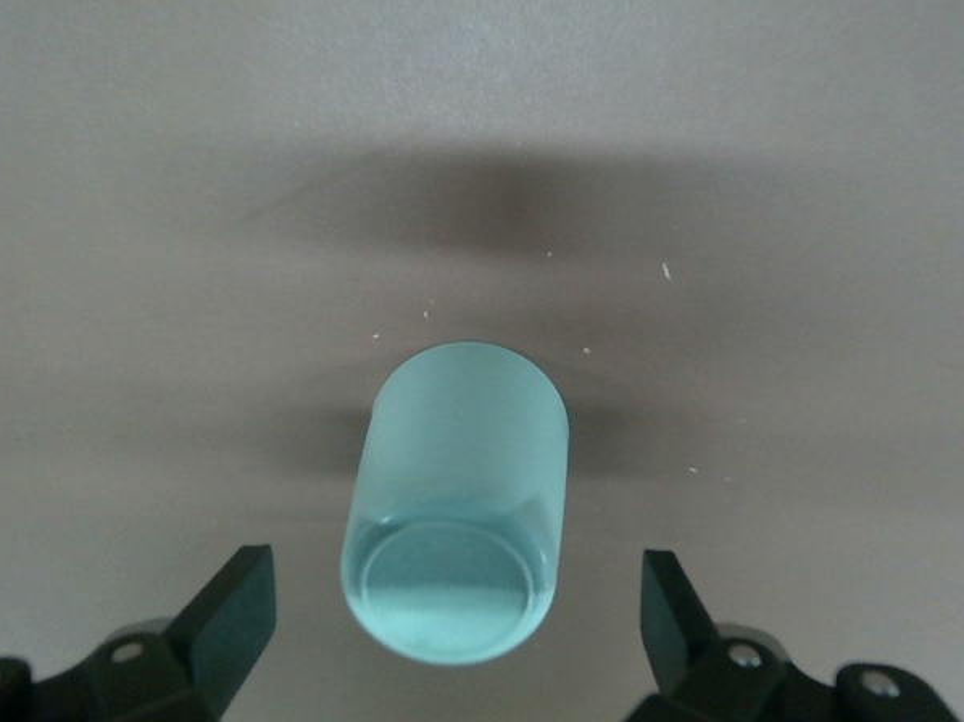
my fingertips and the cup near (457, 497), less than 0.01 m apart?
nope
